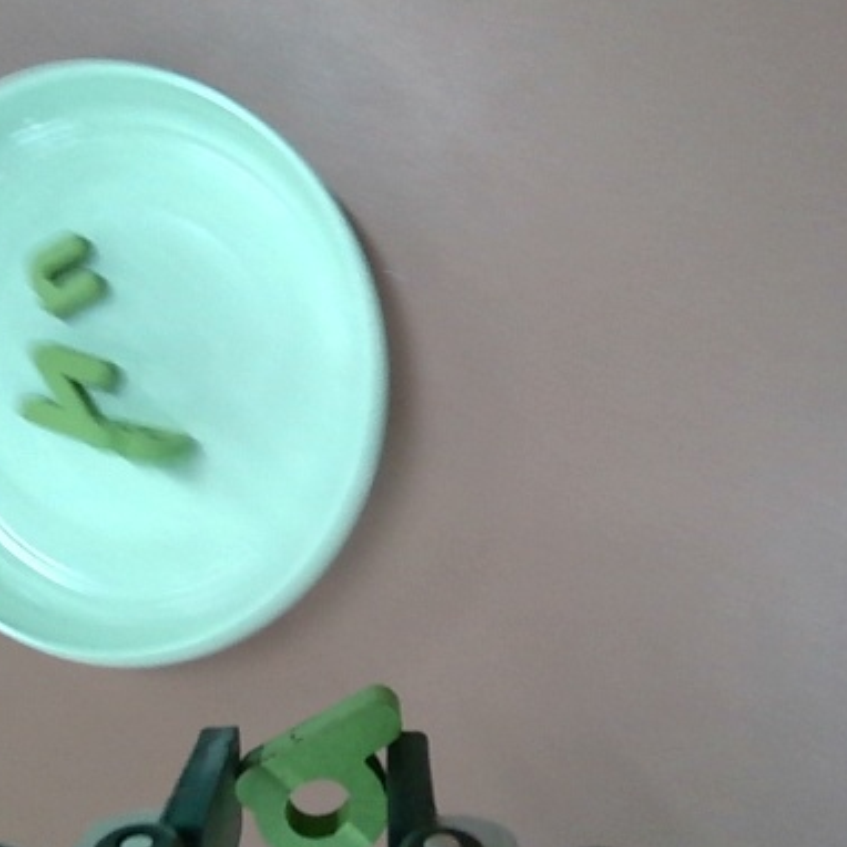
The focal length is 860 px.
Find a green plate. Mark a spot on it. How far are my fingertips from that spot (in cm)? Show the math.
Where the fingertips would meet: pixel (310, 811), depth ≈ 16.4 cm
Green plate: pixel (236, 315), depth ≈ 29.5 cm
Forward = object depth - fingertip depth = 29.5 - 16.4 = 13.1 cm
Right of the fingertips ≈ -3.4 cm
Down from the fingertips ≈ -12.1 cm
Total distance = sqrt(forward^2 + right^2 + down^2) = sqrt(13.1^2 + (-3.4)^2 + (-12.1)^2) = 18.2 cm
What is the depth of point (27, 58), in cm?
30.6
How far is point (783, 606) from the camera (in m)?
0.275
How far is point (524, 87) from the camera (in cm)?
27.0
